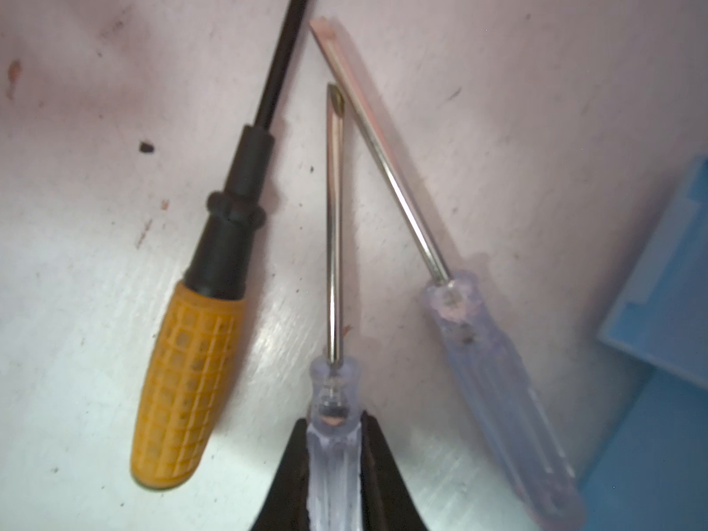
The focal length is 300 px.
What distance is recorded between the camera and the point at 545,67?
0.081 metres

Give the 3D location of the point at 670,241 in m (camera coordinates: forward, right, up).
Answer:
(0.078, 0.076, 0.005)

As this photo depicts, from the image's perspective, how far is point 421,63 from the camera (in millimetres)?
80

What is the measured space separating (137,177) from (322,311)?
6.7 cm

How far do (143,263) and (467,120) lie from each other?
0.339 feet

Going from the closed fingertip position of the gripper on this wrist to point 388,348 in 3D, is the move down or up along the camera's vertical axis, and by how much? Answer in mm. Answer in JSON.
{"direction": "up", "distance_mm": 26}

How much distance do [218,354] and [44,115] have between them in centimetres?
8.6

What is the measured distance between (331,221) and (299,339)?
0.119ft

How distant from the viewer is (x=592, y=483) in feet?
0.310

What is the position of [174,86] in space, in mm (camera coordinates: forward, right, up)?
(81, -51, 48)

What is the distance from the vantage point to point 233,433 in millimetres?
99

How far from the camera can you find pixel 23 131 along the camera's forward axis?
8.3 centimetres

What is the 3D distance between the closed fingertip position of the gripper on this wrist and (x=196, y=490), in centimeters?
5.5

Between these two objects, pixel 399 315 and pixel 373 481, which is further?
pixel 399 315

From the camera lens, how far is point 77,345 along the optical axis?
9.4 cm

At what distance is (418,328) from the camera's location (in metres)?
0.092

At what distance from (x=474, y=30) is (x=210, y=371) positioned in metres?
0.108

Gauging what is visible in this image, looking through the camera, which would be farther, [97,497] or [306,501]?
[97,497]

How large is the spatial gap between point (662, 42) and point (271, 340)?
127mm

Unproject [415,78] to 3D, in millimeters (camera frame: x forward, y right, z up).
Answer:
(81, 16, 47)

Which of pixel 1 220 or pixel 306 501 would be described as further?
pixel 1 220

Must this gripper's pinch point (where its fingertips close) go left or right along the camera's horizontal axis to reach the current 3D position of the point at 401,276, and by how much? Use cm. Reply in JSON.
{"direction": "right", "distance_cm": 2.2}

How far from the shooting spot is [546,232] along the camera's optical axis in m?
0.087

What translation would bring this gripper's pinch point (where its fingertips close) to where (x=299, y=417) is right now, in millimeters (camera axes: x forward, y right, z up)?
(3, -10, 3)

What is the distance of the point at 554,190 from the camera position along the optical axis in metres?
0.085
